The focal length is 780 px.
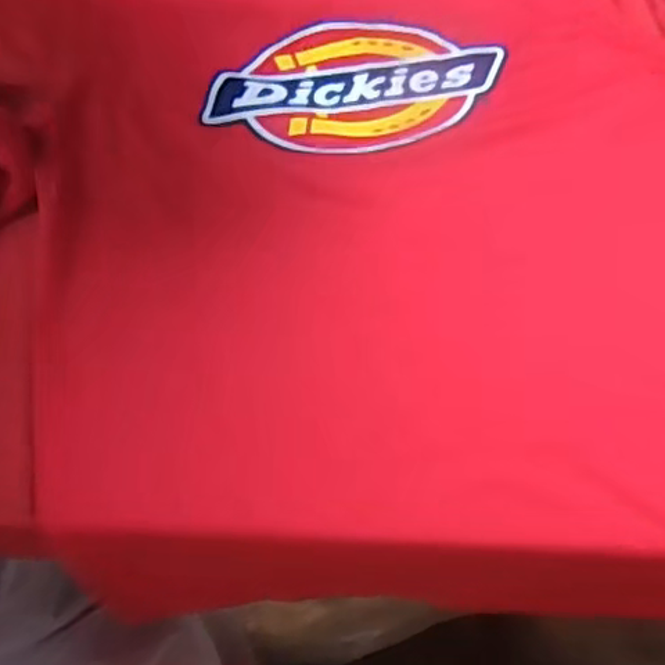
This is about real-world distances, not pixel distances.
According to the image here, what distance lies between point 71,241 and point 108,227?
0.027 meters

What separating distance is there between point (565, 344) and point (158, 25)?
0.413 m

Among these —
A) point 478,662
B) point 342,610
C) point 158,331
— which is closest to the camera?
point 158,331

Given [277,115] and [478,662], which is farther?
[478,662]

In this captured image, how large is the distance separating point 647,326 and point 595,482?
11.3cm

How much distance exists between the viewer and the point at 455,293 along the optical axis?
0.574 metres

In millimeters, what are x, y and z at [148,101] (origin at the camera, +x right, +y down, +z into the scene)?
(-142, -172, 619)

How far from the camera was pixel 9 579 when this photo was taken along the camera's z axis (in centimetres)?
64.9

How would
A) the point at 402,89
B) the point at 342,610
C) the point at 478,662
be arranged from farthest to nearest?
the point at 478,662, the point at 342,610, the point at 402,89

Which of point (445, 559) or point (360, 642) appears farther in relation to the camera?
point (360, 642)

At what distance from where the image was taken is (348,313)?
56.0cm

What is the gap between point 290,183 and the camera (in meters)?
0.583

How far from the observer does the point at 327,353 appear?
21.65 inches

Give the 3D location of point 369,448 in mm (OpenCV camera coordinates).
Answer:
(25, 84, 544)

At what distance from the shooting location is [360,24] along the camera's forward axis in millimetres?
664

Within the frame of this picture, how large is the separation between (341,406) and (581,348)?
0.567 feet

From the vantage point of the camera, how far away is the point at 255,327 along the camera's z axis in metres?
0.541

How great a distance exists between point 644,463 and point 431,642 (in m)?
0.693

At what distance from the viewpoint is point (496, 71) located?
2.079 feet

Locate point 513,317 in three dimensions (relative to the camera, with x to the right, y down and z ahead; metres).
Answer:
(0.128, -0.006, 0.569)

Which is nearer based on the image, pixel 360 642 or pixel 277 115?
pixel 277 115

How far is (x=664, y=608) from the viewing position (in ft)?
1.680

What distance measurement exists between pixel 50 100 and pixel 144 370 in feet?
0.815
